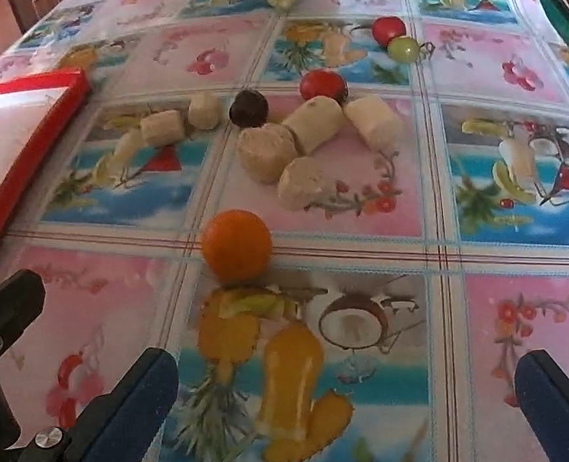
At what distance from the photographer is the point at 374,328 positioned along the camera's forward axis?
0.190m

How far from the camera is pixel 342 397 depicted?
17.2cm

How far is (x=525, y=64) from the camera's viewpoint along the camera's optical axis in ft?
1.023

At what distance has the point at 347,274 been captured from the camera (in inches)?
8.22

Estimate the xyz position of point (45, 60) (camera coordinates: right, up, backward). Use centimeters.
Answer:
(-32.6, 22.1, -43.4)

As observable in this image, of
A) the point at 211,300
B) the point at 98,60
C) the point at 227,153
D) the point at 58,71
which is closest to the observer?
the point at 211,300

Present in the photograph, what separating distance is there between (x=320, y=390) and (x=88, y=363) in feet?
0.414

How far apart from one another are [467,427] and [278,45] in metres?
0.345

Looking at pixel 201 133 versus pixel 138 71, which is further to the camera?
pixel 138 71

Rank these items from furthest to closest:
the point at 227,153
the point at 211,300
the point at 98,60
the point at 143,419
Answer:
the point at 98,60, the point at 227,153, the point at 211,300, the point at 143,419

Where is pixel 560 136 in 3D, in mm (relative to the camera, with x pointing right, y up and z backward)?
(209, 75, -251)

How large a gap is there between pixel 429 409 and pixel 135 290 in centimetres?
16.6

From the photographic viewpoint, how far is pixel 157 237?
0.783 ft

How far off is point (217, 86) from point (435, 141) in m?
0.182

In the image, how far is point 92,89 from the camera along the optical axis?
1.168ft

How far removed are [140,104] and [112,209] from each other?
0.116 metres

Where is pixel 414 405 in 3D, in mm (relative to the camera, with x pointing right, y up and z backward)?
(57, -79, -163)

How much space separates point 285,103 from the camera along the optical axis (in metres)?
0.297

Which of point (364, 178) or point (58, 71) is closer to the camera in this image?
point (364, 178)

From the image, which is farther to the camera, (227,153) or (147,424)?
(227,153)

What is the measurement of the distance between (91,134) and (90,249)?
124 mm

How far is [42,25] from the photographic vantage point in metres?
0.507

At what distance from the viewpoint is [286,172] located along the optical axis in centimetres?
22.4
